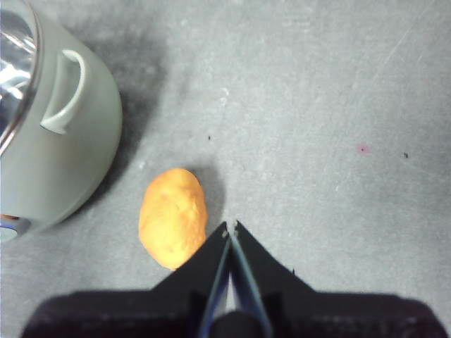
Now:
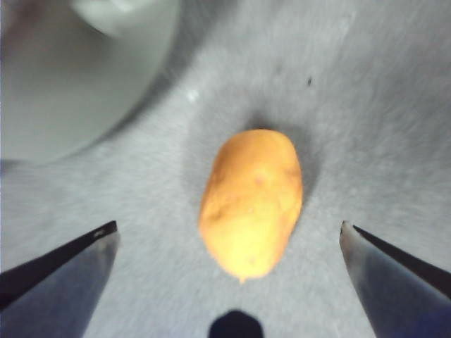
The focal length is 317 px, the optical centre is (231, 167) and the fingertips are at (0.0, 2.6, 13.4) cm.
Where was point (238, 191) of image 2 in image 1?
[152, 205]
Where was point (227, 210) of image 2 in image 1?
[148, 218]
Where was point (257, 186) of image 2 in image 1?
[163, 200]
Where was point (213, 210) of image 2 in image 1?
[142, 222]
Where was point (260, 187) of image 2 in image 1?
[164, 200]
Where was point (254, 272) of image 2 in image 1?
[175, 258]
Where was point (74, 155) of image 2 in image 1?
[74, 221]
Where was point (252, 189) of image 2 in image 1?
[160, 202]
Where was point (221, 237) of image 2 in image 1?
[147, 236]
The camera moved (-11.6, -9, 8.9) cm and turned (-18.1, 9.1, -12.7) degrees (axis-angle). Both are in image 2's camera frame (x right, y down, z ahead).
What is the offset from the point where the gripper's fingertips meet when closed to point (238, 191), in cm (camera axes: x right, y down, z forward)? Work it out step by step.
In image 1: (152, 205)
Lens distortion: small
With the camera's turn undone = (152, 205) rotated by (18.1, -9.1, 12.7) degrees = (98, 78)
Disparity in x = 98 - 238 = -140 px
Pixels from centre = 98 - 231 = -133 px
Depth = (focal length · move right - pixels from centre · move ahead) / disparity = (317 · (-11.6) - (-133) · 8.9) / (-140) = (-3677.2 - (-1183.7)) / (-140) = -2493.5 / (-140) = 17.8 cm
Right of the camera = (x - centre x) · depth / focal length = (238 - 231) · 17.8 / 317 = 0.4 cm
Down from the camera = (y - centre y) · depth / focal length = (191 - 167) · 17.8 / 317 = 1.3 cm
Offset = (right, down, depth) - fingertips = (0.4, 1.3, 17.8) - (0.0, 2.6, 13.4) = (0.4, -1.3, 4.4) cm
Between the fingers? no
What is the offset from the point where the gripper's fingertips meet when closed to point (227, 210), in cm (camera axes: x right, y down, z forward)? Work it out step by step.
In image 1: (148, 218)
Lens distortion: small
With the camera's turn undone = (148, 218) rotated by (18.1, -9.1, 12.7) degrees = (92, 91)
Disparity in x = 92 - 227 = -135 px
Pixels from centre = 92 - 231 = -139 px
Depth = (focal length · move right - pixels from centre · move ahead) / disparity = (317 · (-11.6) - (-139) · 8.9) / (-135) = (-3677.2 - (-1237.1)) / (-135) = -2440.1 / (-135) = 18.1 cm
Right of the camera = (x - centre x) · depth / focal length = (227 - 231) · 18.1 / 317 = -0.2 cm
Down from the camera = (y - centre y) · depth / focal length = (210 - 167) · 18.1 / 317 = 2.5 cm
Offset = (right, down, depth) - fingertips = (-0.2, 2.5, 18.1) - (0.0, 2.6, 13.4) = (-0.2, -0.1, 4.7) cm
Between the fingers? no
